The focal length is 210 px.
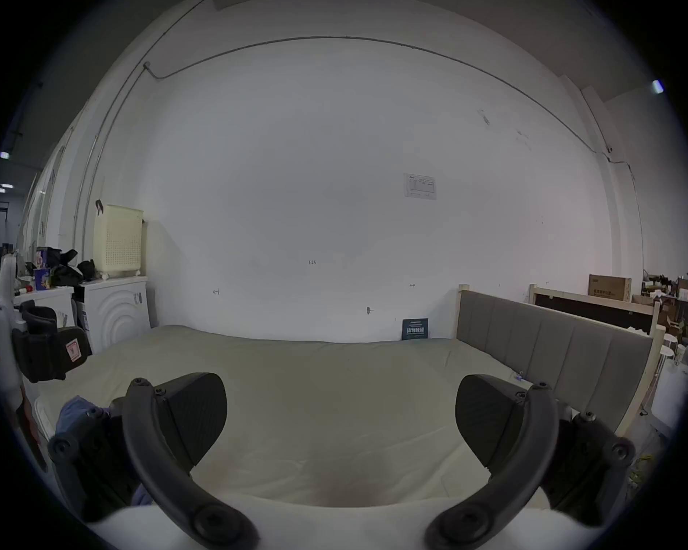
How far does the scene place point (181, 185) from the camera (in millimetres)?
1139

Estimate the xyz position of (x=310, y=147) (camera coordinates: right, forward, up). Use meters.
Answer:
(-0.217, 1.167, 0.825)

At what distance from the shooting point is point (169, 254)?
1.157 meters

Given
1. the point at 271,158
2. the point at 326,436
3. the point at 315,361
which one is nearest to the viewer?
the point at 326,436

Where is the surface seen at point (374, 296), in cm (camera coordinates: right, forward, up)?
(18.3, 122.5, -13.0)

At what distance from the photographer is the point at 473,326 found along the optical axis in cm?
99.3

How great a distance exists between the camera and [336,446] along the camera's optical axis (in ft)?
1.326

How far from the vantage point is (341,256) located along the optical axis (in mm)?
1205

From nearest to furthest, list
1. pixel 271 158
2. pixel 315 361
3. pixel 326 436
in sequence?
pixel 326 436, pixel 315 361, pixel 271 158

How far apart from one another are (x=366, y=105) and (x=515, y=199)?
1388 mm

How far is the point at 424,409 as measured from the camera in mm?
535

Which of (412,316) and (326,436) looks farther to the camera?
(412,316)

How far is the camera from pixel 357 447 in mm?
399

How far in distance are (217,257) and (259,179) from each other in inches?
22.58

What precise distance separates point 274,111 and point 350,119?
1.859 ft

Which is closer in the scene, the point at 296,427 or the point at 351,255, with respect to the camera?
the point at 296,427

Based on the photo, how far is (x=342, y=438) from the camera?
1.419 feet

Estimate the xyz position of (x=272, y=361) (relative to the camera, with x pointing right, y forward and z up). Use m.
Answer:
(-0.333, 0.877, -0.403)

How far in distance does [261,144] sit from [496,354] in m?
1.841

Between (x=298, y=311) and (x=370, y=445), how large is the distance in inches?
35.18

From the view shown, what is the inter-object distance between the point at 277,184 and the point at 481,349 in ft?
4.958

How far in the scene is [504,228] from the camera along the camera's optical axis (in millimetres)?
1245

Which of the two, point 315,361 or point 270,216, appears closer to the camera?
point 315,361
